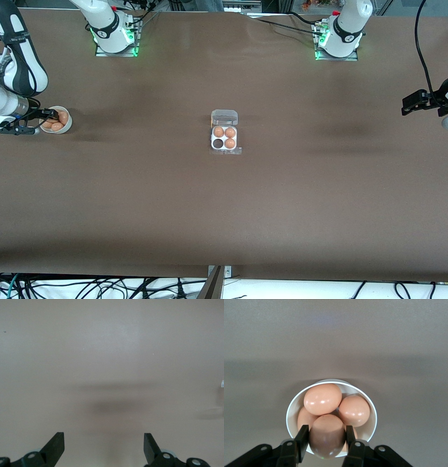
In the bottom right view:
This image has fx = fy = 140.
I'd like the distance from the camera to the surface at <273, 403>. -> 8.6 inches
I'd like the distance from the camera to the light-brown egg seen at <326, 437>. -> 5.4 inches
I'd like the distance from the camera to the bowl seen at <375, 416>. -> 7.1 inches
